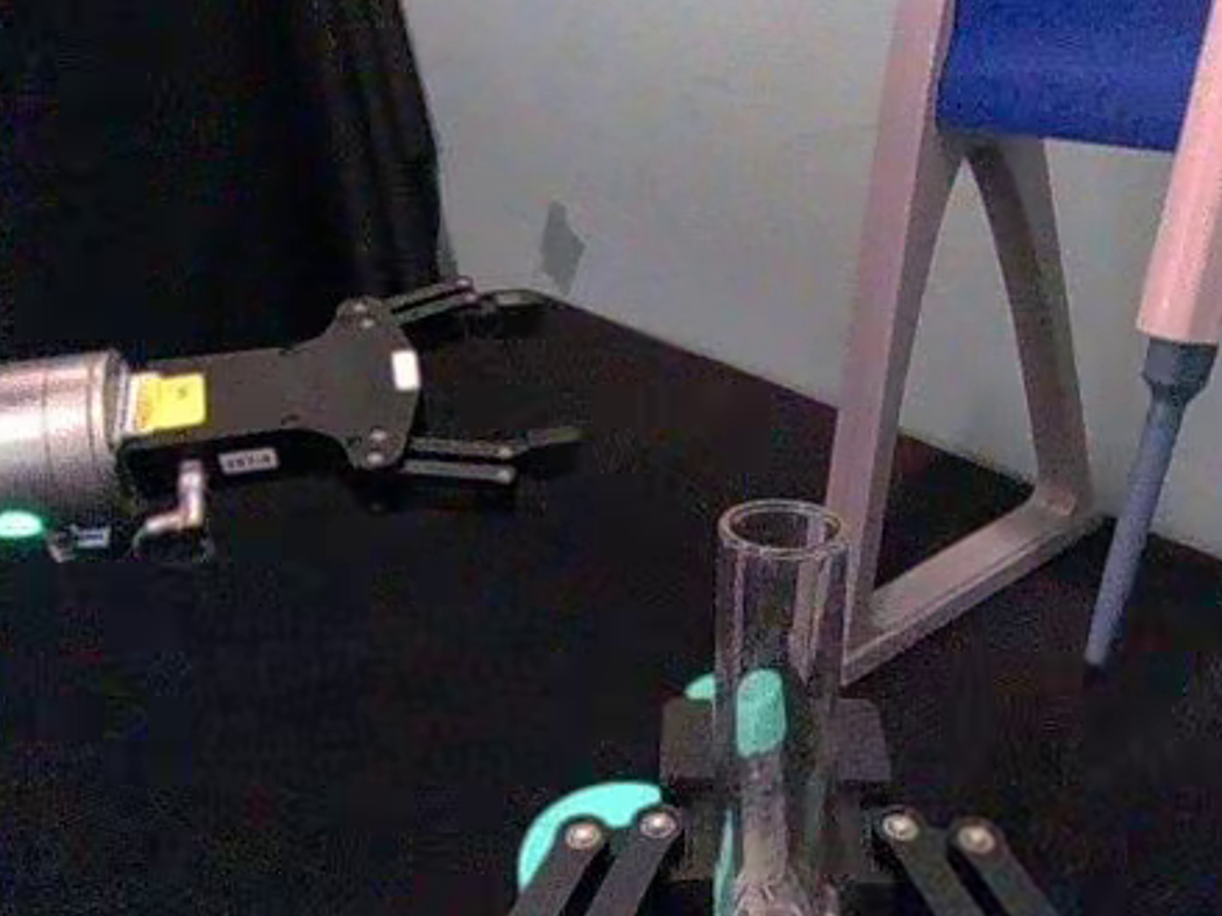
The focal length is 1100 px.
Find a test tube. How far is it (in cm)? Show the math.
Position in the image: (772, 842)
Edge pixels: (714, 725), (834, 730)
Size in pixels = √((834 − 714)² + (730 − 725)²) = 120 px
Real size ≈ 1.5 cm
Distance from the camera = focal length × real size ÷ size in pixels = 1100 × 1.5 ÷ 120 = 13.8 cm
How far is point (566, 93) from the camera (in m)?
0.779
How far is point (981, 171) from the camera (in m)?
0.406
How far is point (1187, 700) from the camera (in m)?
0.392
